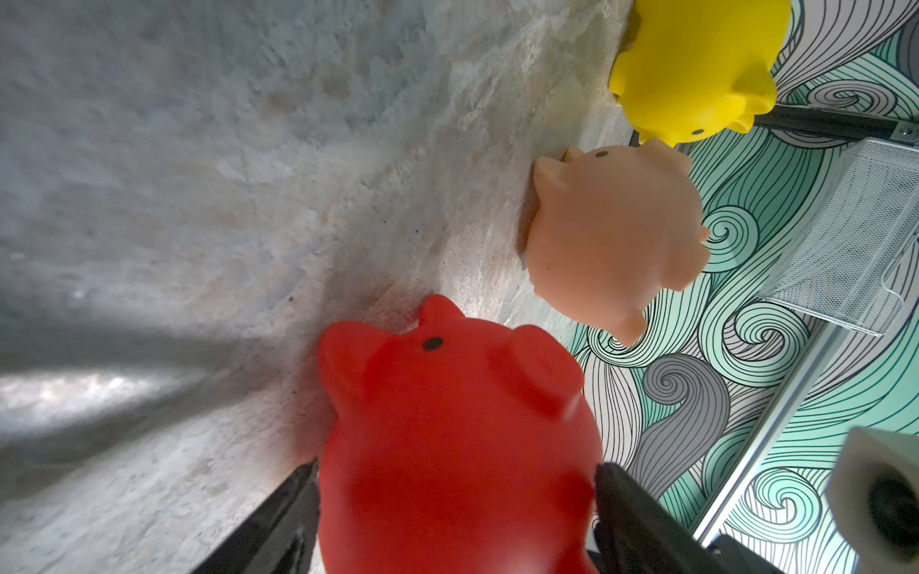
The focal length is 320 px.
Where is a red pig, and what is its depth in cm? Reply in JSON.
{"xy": [464, 453], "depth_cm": 8.9}
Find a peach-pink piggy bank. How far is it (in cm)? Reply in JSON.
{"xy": [617, 232], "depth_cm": 18.9}
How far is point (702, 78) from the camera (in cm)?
22.9
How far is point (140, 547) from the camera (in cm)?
9.0
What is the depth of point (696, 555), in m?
0.062
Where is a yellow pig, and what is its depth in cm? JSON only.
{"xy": [690, 78], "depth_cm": 23.2}
